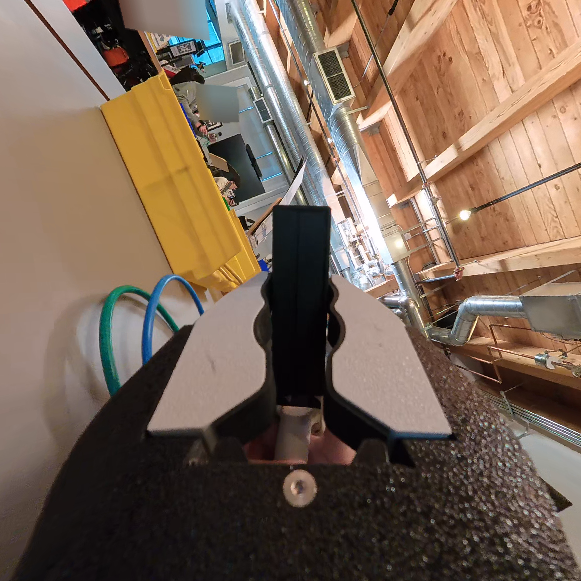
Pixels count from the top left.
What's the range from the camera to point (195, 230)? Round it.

Approximately 0.4m.

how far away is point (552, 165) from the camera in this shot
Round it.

Depth: 2.3m.

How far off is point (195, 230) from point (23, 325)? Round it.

My estimate is 0.3m.

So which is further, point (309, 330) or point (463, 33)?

Point (463, 33), I'd say.

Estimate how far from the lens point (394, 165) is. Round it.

It's 4.4m away.

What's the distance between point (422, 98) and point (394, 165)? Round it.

Roughly 1.1m.

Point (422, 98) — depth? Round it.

Roughly 3.3m.

